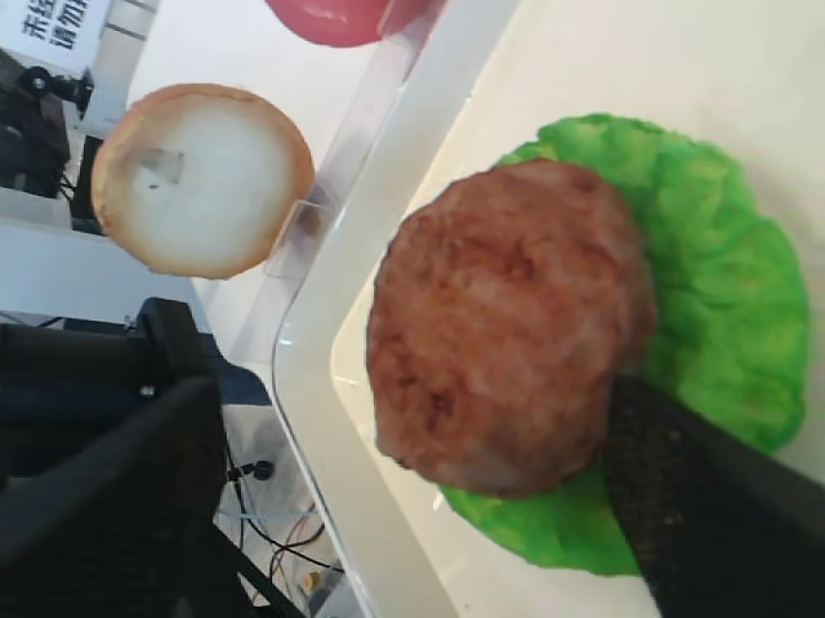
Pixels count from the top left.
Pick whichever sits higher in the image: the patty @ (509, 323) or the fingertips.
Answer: the patty @ (509, 323)
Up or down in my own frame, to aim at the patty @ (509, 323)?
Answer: up
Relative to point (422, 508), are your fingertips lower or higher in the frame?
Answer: higher
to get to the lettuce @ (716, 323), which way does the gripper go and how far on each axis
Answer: right: 0.067 m; up: 0.009 m; forward: 0.023 m
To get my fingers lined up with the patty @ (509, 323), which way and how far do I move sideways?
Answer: right: 0.021 m
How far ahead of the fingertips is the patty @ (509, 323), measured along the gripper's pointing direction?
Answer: about 0.019 m
